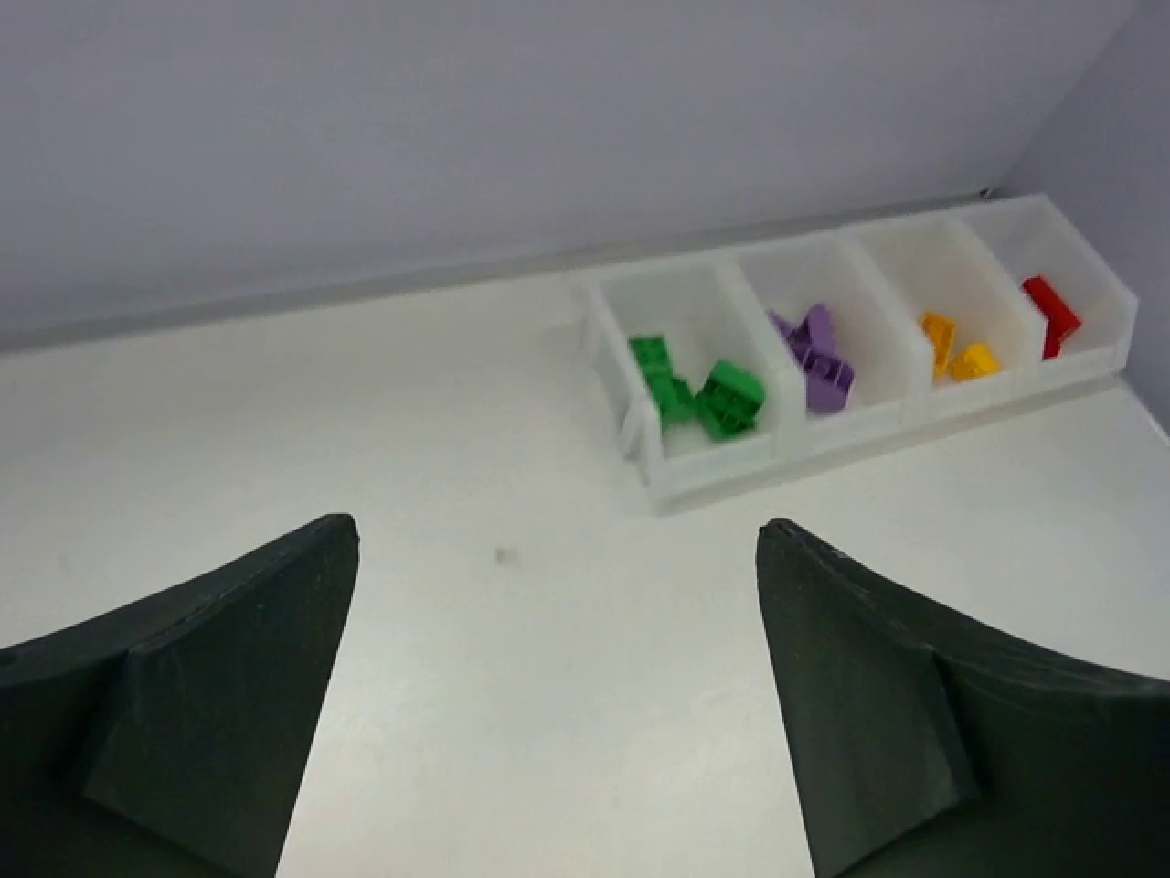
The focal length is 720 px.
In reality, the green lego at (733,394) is 5 cm wide.
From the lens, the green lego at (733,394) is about 55 cm away.
